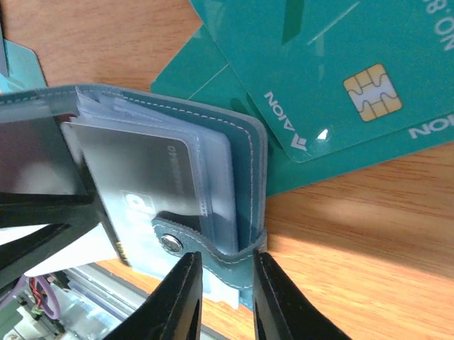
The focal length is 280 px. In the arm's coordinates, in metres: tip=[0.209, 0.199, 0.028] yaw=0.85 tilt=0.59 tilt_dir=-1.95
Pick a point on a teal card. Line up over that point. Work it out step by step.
Teal card: at (339, 74)
Where the gripper would land: (227, 265)
Gap right in the image ≈ 0.018 m
Gap up in the image ≈ 0.064 m
Image right, in the arm's axes = (cos(yaw), sin(yaw)) = (cos(0.85), sin(0.85)) = (0.660, 0.751)
Image up, in the arm's axes = (-sin(yaw), cos(yaw)) = (-0.751, 0.660)
Move = gap right * image right + gap up * image up = 0.018 * (0.660, 0.751) + 0.064 * (-0.751, 0.660) = (-0.036, 0.056) m
Goal = tip + move = (0.209, 0.199) + (-0.036, 0.056) = (0.173, 0.255) m
Length of the move = sqrt((-0.036)^2 + 0.056^2) = 0.067 m
Lined up already (within 0.02 m)? 0.067 >= 0.02, so no
